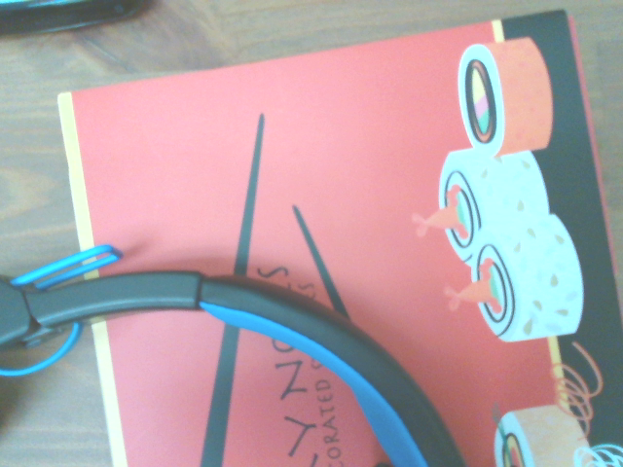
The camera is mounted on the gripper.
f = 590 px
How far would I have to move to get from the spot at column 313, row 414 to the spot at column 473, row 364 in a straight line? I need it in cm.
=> 4.2 centimeters
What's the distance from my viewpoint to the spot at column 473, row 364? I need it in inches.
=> 5.9 inches
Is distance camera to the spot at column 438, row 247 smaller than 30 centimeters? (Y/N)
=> Y
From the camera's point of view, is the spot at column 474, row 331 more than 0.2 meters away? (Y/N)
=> N
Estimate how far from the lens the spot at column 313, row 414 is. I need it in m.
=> 0.149 meters
